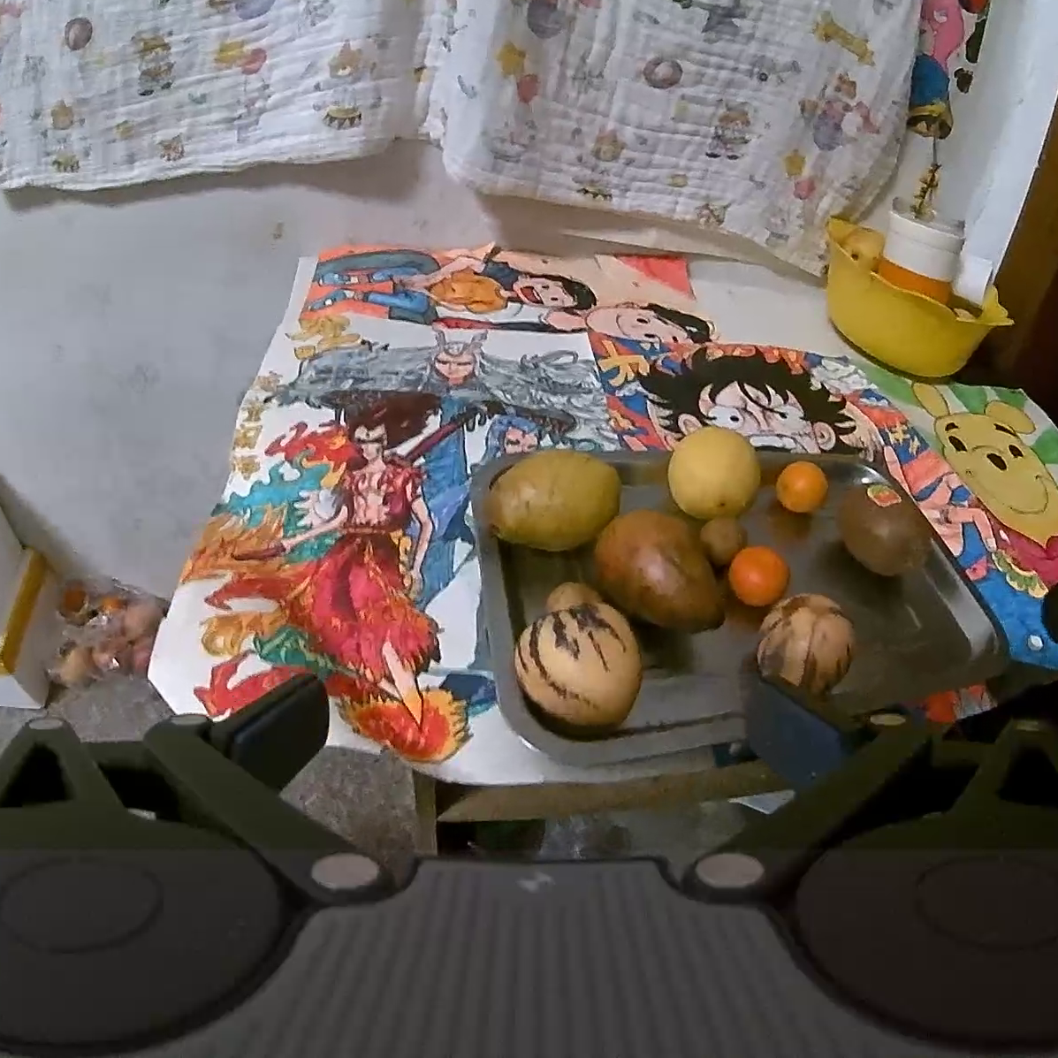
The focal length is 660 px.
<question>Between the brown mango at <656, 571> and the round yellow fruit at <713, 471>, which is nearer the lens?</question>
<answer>The brown mango is closer.</answer>
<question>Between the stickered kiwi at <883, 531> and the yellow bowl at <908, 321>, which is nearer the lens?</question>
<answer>The stickered kiwi is closer.</answer>
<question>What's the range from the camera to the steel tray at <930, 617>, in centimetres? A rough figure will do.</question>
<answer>35 cm or so.</answer>
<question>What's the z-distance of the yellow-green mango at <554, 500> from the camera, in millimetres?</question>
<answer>Estimated at 326 mm.</answer>
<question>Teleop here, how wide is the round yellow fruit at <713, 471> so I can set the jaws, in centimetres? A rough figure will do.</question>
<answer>About 6 cm, judging by the image.</answer>
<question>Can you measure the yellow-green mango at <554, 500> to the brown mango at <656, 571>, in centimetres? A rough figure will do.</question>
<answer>About 6 cm, straight-line.</answer>
